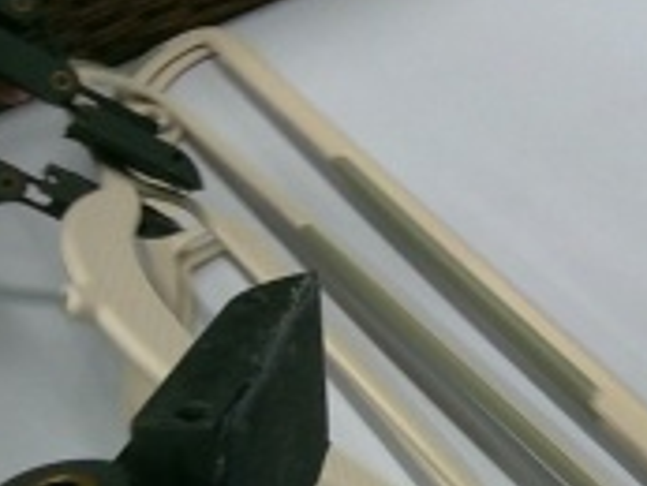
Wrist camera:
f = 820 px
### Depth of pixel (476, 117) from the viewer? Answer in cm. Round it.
around 36 centimetres

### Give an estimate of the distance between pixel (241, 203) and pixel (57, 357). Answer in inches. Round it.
around 4 inches

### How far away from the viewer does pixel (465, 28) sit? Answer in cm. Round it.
around 41 centimetres

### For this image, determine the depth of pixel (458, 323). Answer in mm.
around 282 millimetres

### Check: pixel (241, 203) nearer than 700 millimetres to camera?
yep

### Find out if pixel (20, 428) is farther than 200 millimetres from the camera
yep

